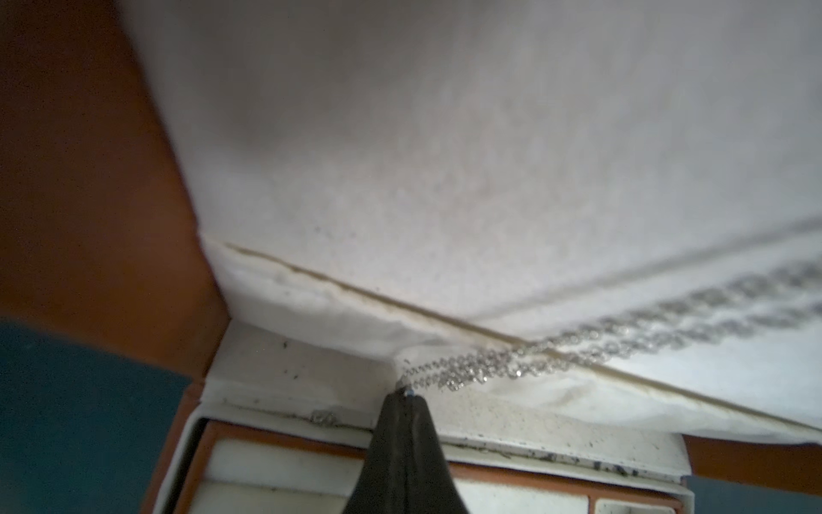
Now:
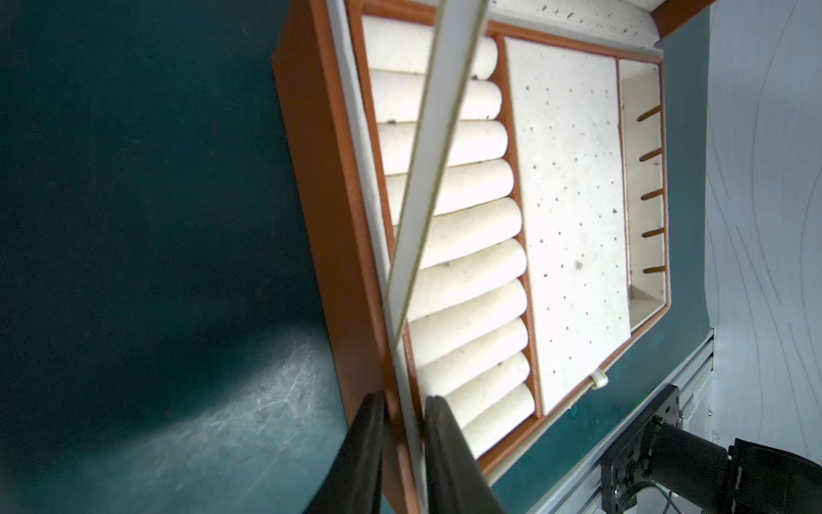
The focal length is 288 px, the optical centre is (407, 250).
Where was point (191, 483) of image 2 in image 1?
out of view
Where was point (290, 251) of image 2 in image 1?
out of view
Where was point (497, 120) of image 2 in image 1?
out of view
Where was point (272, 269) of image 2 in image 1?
out of view
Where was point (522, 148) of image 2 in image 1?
out of view
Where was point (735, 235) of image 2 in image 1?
out of view
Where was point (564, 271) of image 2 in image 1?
out of view
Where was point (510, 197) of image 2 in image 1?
out of view
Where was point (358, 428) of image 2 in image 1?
on the gripper
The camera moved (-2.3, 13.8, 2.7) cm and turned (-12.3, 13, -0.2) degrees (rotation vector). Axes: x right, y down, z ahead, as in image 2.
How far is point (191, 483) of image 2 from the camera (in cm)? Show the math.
In image 1: out of view, so can't triangulate
Depth by eye ≈ 10.9 cm
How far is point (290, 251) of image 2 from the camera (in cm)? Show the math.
In image 1: out of view, so can't triangulate
Depth by eye ≈ 12.4 cm
